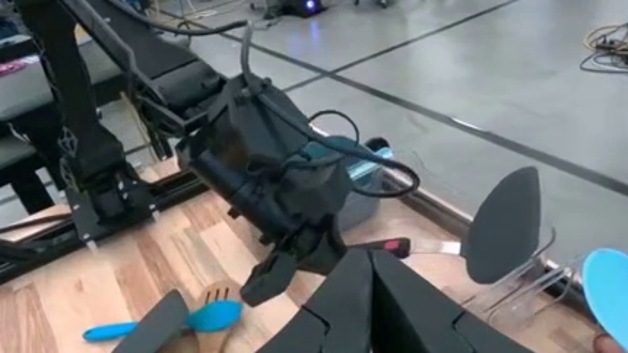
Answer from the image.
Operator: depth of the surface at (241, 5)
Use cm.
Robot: 583.9 cm
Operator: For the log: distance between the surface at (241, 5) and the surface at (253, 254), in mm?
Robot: 5675 mm
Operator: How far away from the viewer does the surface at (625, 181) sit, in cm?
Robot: 197.0 cm
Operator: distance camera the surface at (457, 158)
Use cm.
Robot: 236.0 cm
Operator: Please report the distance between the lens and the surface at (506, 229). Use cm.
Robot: 45.9 cm
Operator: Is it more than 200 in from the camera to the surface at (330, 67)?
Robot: nope
